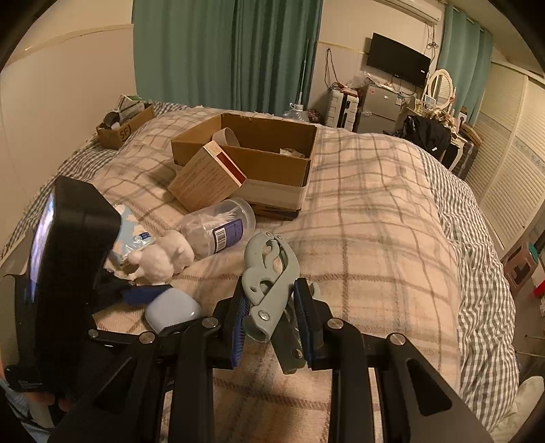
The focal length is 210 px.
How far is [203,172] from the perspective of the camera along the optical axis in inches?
10.48

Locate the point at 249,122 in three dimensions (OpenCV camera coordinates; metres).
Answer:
(-0.049, -0.230, 0.414)

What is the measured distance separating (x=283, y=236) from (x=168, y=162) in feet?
0.963

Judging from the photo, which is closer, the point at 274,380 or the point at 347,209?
the point at 274,380

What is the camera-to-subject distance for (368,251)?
7.21 inches

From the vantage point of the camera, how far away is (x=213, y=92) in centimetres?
170.4

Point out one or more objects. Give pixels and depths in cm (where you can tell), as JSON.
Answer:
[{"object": "bed", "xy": [374, 211], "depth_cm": 26.5}, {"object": "small carton", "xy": [204, 177], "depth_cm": 27.1}, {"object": "TV", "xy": [396, 57]}, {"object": "curtains", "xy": [221, 51], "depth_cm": 152.8}, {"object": "box", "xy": [272, 163], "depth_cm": 27.5}, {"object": "sheet", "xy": [483, 292]}]

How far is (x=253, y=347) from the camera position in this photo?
0.126 m

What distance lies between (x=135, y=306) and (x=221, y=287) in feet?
0.315

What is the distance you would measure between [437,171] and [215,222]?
56.5cm

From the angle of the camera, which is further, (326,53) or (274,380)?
(326,53)

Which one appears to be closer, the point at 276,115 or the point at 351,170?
the point at 351,170

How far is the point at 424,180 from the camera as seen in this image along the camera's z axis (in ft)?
1.221

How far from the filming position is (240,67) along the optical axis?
1.878 m

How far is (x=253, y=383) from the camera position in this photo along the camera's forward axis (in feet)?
0.342

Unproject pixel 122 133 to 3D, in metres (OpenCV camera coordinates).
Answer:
(-0.511, -0.326, 0.531)

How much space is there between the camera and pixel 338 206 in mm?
308

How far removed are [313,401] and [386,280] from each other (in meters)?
0.110
